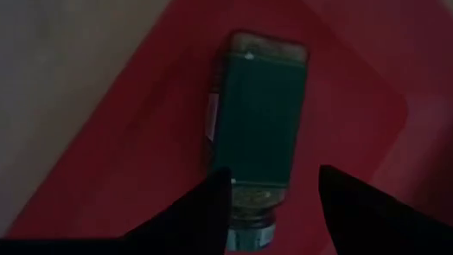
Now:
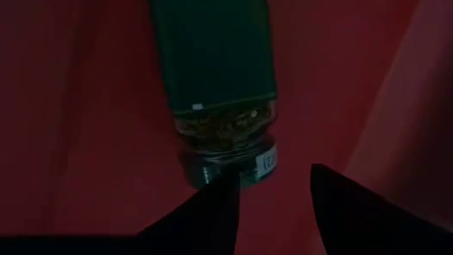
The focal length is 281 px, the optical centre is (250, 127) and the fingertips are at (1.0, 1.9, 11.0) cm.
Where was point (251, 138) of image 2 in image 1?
[260, 213]
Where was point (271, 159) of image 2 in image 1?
[269, 233]
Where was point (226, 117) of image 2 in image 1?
[248, 192]
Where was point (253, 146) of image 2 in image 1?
[260, 219]
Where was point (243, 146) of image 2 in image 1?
[253, 217]
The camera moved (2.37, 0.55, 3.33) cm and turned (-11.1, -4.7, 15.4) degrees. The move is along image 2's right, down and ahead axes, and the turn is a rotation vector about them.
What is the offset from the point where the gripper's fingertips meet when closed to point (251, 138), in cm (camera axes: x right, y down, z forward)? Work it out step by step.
Same point in image 1: (260, 213)
Lens distortion: small
With the camera's turn undone = (260, 213) rotated by (11.1, 4.7, -15.4) degrees = (297, 149)
Parallax in x = 297 - 251 = 46 px
Pixels from centre = 297 - 250 = 47 px
Depth = (focal length × move right - pixels from centre × move ahead) / parallax = (281 × 2.37 - 47 × 3.33) / 46 = (665.97 - 156.51) / 46 = 509.46 / 46 = 11.1 cm
Right of the camera = (x - centre x) × depth / focal length = (251 - 250) × 11.1 / 281 = 0.0 cm
Down from the camera = (y - centre y) × depth / focal length = (138 - 127) × 11.1 / 281 = 0.4 cm
From the fingertips = (right, down, depth) - fingertips = (0.0, 0.4, 11.1) - (1.0, 1.9, 11.0) = (-1.0, -1.5, 0.1) cm
Is that point where the fingertips would close? maybe
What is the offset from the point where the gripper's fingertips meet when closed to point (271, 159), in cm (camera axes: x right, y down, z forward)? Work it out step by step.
Same point in image 1: (269, 233)
Lens distortion: small
With the camera's turn undone = (269, 233) rotated by (11.1, 4.7, -15.4) degrees = (310, 164)
Parallax in x = 310 - 271 = 39 px
Pixels from centre = 310 - 250 = 60 px
Depth = (focal length × move right - pixels from centre × move ahead) / parallax = (281 × 2.37 - 60 × 3.33) / 39 = (665.97 - 199.8) / 39 = 466.17 / 39 = 12.0 cm
Right of the camera = (x - centre x) × depth / focal length = (271 - 250) × 12.0 / 281 = 0.9 cm
Down from the camera = (y - centre y) × depth / focal length = (159 - 127) × 12.0 / 281 = 1.4 cm
From the fingertips = (right, down, depth) - fingertips = (0.9, 1.4, 12.0) - (1.0, 1.9, 11.0) = (-0.1, -0.5, 1.0) cm
Is that point where the fingertips would close? maybe
